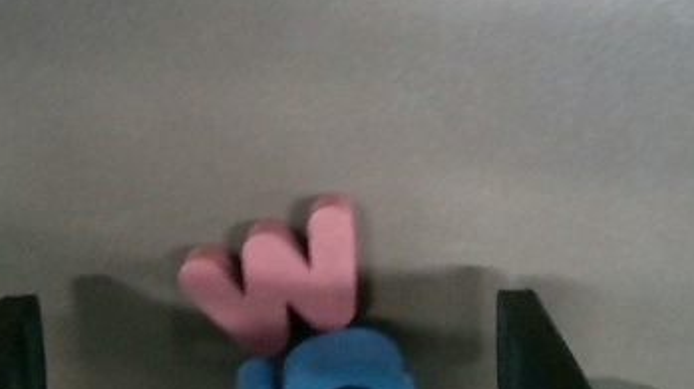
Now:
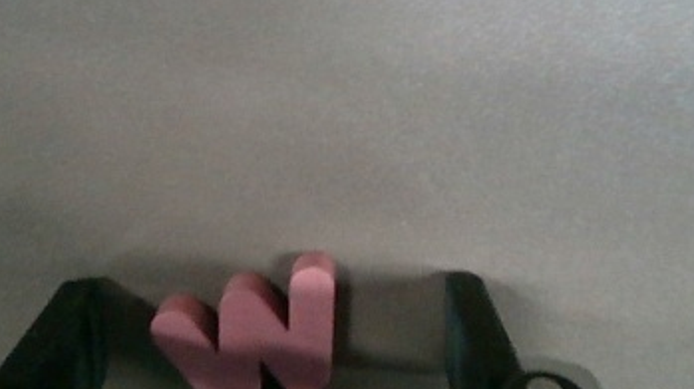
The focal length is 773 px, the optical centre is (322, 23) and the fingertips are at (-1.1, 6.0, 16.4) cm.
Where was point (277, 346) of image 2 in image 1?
[301, 285]
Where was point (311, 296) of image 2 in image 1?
[331, 235]
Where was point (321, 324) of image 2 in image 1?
[343, 261]
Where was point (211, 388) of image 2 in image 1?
[241, 328]
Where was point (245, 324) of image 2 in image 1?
[268, 267]
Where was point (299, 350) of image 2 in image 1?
[323, 287]
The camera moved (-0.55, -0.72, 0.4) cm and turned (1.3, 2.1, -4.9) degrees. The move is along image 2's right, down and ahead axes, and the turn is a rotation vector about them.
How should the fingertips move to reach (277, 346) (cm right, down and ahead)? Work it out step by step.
Match in image 1: (301, 285)
Lens distortion: small
Without the rotation = (301, 285) rotated by (-1.3, -2.1, 4.9) degrees = (249, 301)
Parallax in y = 301 - 346 = -45 px
Pixels from centre = 301 - 23 = 278 px
Depth = (focal length × move down - pixels from centre × move ahead) / parallax = (773 × (-0.72) - 278 × 0.4) / (-45) = (-556.56 - 111.2) / (-45) = -667.76 / (-45) = 14.8 cm
Right of the camera = (x - centre x) × depth / focal length = (277 - 322) × 14.8 / 773 = -0.9 cm
Down from the camera = (y - centre y) × depth / focal length = (346 - 23) × 14.8 / 773 = 6.2 cm
Offset = (right, down, depth) - fingertips = (-0.9, 6.2, 14.8) - (-1.1, 6.0, 16.4) = (0.2, 0.2, -1.6) cm
Between the fingers? yes
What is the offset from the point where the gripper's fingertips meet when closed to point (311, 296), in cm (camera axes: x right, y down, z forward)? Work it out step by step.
Match in image 1: (331, 235)
Lens distortion: small
Without the rotation = (331, 235) rotated by (-1.3, -2.1, 4.9) degrees = (284, 253)
Parallax in y = 253 - 296 = -43 px
Pixels from centre = 253 - 23 = 230 px
Depth = (focal length × move down - pixels from centre × move ahead) / parallax = (773 × (-0.72) - 230 × 0.4) / (-43) = (-556.56 - 92) / (-43) = -648.56 / (-43) = 15.1 cm
Right of the camera = (x - centre x) × depth / focal length = (311 - 322) × 15.1 / 773 = -0.2 cm
Down from the camera = (y - centre y) × depth / focal length = (296 - 23) × 15.1 / 773 = 5.3 cm
Offset = (right, down, depth) - fingertips = (-0.2, 5.3, 15.1) - (-1.1, 6.0, 16.4) = (0.9, -0.7, -1.3) cm
Between the fingers? yes
